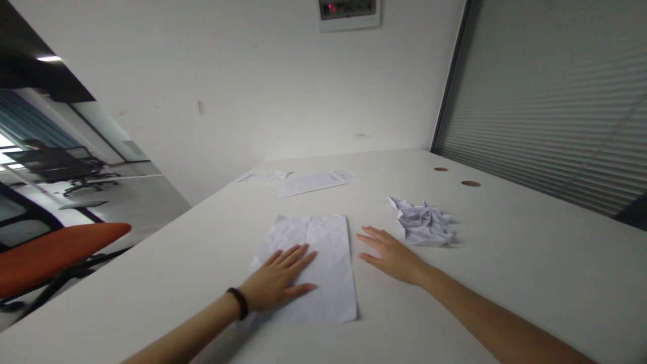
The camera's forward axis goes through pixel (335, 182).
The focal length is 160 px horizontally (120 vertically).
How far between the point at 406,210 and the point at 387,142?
87.9cm

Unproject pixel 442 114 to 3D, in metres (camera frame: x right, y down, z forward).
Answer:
(0.730, -0.614, 1.083)

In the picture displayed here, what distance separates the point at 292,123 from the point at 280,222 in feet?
3.13

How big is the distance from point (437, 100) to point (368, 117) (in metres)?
0.47

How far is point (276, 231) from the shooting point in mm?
422

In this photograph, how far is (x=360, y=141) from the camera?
3.749ft

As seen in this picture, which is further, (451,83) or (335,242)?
(451,83)

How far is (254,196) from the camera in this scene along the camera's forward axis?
2.136 ft

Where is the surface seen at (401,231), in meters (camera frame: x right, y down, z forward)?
(0.158, 0.161, 0.385)

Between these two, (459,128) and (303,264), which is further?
(459,128)

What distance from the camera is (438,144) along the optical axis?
119.0cm

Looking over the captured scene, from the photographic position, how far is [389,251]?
286 mm

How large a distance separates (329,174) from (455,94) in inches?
40.79

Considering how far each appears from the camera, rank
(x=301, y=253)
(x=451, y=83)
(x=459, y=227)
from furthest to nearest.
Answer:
(x=451, y=83) > (x=459, y=227) > (x=301, y=253)

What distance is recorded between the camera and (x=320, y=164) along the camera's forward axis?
39.63 inches

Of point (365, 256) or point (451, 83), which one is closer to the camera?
point (365, 256)

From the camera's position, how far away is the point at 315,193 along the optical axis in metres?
0.64

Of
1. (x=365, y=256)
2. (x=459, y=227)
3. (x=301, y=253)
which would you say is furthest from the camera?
(x=459, y=227)

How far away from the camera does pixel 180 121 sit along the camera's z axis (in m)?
1.09

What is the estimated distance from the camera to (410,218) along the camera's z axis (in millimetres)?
414

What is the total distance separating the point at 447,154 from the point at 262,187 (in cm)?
124.6

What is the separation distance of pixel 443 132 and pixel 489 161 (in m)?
0.42

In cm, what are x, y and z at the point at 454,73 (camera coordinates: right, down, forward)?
(70.4, -86.2, 94.1)
